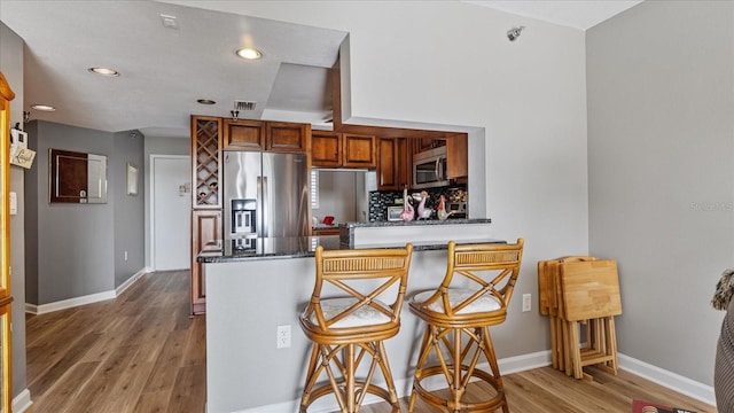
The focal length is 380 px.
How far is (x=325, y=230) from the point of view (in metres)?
4.54

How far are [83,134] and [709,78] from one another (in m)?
5.66

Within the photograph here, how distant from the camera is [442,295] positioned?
1.76 metres

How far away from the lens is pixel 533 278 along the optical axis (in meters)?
2.62

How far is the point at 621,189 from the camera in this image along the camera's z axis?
256 cm

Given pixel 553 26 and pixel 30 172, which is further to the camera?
pixel 30 172

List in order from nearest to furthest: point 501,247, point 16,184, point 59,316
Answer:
1. point 501,247
2. point 16,184
3. point 59,316

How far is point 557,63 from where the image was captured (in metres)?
2.70

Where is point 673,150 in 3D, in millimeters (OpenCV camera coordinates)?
(1830, -332, 2260)

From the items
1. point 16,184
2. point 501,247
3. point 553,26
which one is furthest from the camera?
point 553,26

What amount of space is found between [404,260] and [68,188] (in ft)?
14.2

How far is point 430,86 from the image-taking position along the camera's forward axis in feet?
7.70

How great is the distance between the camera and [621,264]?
258cm

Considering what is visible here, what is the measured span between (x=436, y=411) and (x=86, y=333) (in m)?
3.18

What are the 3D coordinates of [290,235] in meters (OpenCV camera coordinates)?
(-0.86, 0.33, 4.27)

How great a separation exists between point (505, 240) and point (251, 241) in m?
1.71

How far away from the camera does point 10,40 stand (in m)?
2.06

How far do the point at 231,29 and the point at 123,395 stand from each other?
223 centimetres

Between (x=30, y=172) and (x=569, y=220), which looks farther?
(x=30, y=172)

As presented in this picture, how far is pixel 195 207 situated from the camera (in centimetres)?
412

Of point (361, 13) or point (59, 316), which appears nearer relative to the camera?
point (361, 13)

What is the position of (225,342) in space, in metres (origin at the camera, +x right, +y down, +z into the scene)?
(-0.71, 0.68, 1.90)

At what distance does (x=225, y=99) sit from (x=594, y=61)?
2.99 metres
